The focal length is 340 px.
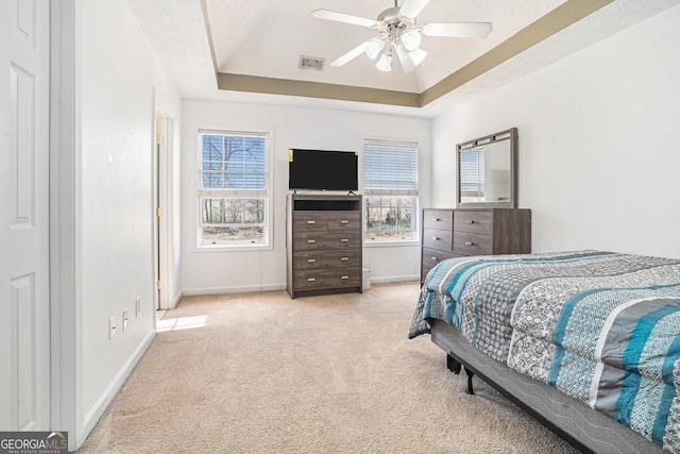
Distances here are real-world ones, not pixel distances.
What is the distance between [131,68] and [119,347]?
6.14ft

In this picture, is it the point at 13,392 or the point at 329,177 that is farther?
the point at 329,177

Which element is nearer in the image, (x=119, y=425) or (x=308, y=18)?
(x=119, y=425)

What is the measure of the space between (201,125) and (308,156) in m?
1.43

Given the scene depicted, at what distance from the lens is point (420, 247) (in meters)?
5.22

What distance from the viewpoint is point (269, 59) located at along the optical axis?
4035 mm

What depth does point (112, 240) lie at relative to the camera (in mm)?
2023

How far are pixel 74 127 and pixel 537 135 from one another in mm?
3831

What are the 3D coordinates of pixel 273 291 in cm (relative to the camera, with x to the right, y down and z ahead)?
(-90, 87, 458)

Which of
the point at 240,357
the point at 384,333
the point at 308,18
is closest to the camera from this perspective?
the point at 240,357

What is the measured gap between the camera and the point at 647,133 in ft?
8.44

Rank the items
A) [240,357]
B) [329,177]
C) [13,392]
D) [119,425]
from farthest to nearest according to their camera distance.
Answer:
1. [329,177]
2. [240,357]
3. [119,425]
4. [13,392]

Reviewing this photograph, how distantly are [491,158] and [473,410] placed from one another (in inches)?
123

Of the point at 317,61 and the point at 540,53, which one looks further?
the point at 317,61

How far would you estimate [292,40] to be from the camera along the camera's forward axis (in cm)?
393

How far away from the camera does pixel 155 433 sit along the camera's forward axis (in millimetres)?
1647

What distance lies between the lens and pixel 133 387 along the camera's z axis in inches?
82.4

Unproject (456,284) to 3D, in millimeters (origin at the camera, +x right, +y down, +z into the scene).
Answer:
(669, 330, 1952)

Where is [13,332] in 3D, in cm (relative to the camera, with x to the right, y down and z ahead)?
(-125, 40, 130)

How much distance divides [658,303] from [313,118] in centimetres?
426

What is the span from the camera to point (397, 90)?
468cm

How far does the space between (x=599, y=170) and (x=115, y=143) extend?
3704 millimetres

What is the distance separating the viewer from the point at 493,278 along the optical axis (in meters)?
1.74
